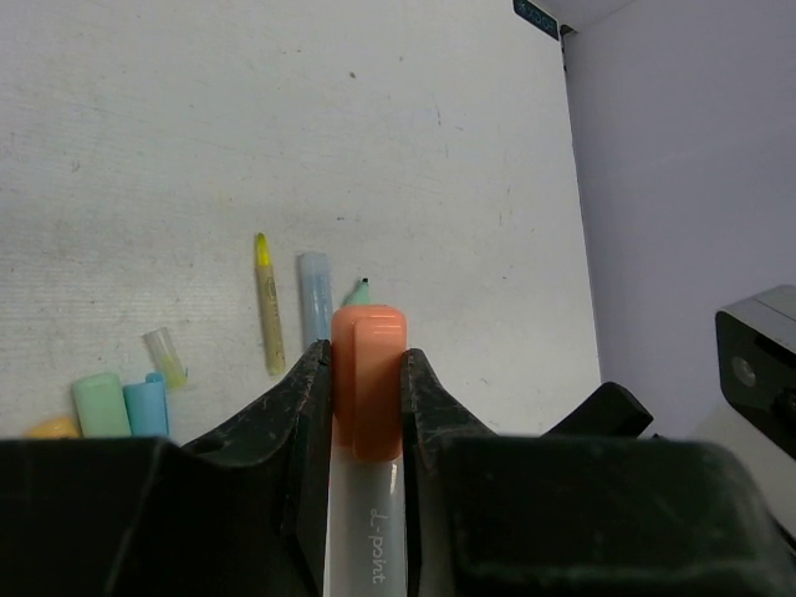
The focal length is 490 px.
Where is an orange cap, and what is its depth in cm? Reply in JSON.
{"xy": [368, 332], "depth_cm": 14.1}
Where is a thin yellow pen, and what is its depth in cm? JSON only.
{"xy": [266, 286], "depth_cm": 36.0}
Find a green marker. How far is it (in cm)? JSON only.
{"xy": [361, 295], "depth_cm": 41.7}
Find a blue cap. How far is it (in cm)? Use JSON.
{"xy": [144, 398], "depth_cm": 28.9}
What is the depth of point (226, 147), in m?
0.362
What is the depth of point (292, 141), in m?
0.399
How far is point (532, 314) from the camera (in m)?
0.582
